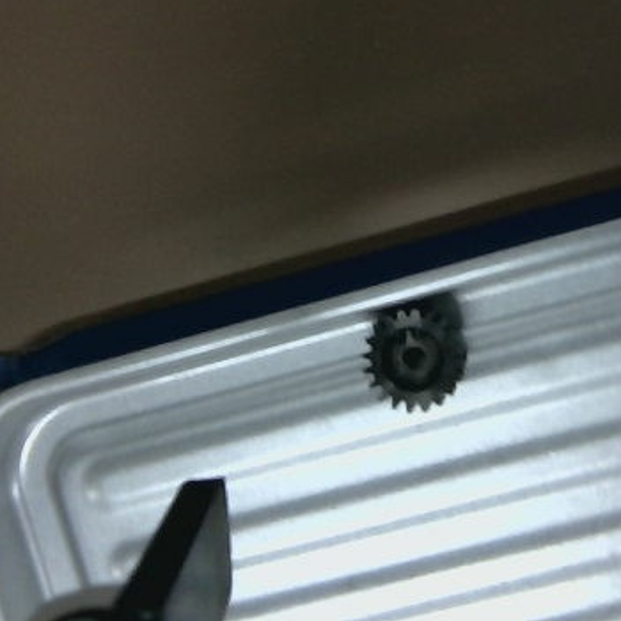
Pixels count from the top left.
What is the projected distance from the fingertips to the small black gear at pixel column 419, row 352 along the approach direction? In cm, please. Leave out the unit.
1.8
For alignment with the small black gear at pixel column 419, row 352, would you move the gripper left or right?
left
